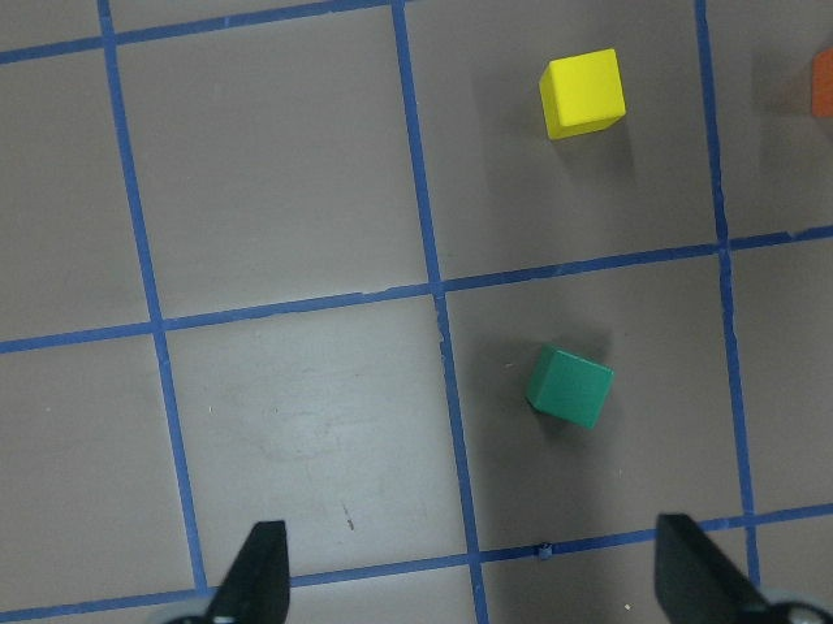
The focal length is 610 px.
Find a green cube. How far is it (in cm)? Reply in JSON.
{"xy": [569, 386], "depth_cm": 46.4}
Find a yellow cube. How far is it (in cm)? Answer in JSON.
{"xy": [581, 92], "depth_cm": 44.6}
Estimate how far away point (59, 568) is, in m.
0.541
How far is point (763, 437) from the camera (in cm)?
52.7
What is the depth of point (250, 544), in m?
0.125
